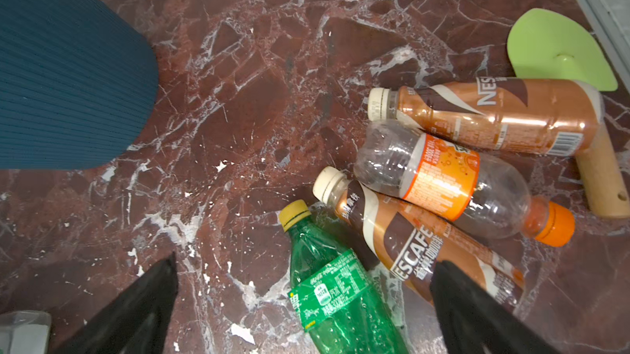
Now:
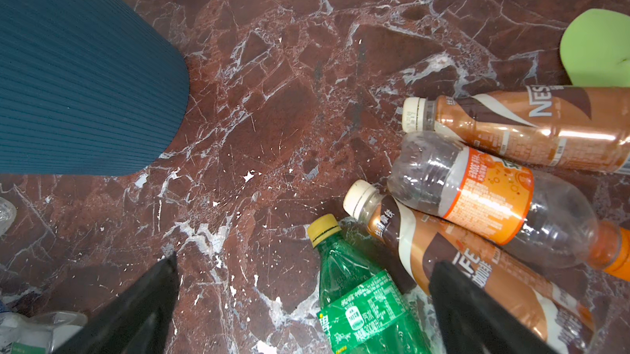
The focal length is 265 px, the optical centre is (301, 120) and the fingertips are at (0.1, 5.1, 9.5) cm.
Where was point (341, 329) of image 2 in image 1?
[310, 305]
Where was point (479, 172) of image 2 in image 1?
[433, 156]
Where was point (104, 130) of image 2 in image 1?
[66, 121]
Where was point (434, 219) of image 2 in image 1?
[395, 200]
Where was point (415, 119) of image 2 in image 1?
[379, 109]
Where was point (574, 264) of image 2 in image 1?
[511, 234]
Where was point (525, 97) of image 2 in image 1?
[474, 87]
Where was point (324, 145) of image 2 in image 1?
[295, 134]
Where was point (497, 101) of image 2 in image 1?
[451, 91]
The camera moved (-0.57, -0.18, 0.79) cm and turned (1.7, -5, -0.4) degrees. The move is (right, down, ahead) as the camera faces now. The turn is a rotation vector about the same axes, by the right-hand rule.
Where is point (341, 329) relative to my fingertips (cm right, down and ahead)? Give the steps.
Match in image 1: (310, 305)
Lens distortion: small, but non-square pixels can throw off triangulation
Depth by eye ≈ 20.8 cm
Right of the camera ≈ 3.2 cm
Down from the camera ≈ 15.3 cm
Offset = (right, down, depth) − fingertips = (3.2, 15.3, 20.8) − (0.1, 5.1, 9.5) = (3.1, 10.2, 11.3) cm
Is that point where the fingertips would close? no
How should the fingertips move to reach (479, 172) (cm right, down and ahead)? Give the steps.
Match in image 1: (433, 156)
Lens distortion: small
With the camera's turn undone = (433, 156) rotated by (-1.7, 5, 0.4) degrees = (464, 167)
Disparity in x = 464 − 479 = -15 px
Pixels from centre = 464 − 301 = 163 px
Depth = (focal length × move right − pixels from centre × move ahead) / disparity = (265 × (-0.57) − 163 × 0.79) / (-15) = (-151.05 − 128.77) / (-15) = -279.82 / (-15) = 18.7 cm
Right of the camera ≈ 12.6 cm
Down from the camera ≈ 3.5 cm
Offset = (right, down, depth) − fingertips = (12.6, 3.5, 18.7) − (0.1, 5.1, 9.5) = (12.5, -1.6, 9.2) cm
Is that point where the fingertips would close? no
